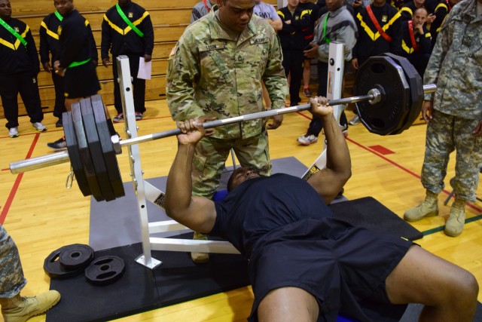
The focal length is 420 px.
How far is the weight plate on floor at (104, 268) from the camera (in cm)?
245.1
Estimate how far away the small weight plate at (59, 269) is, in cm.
247.5
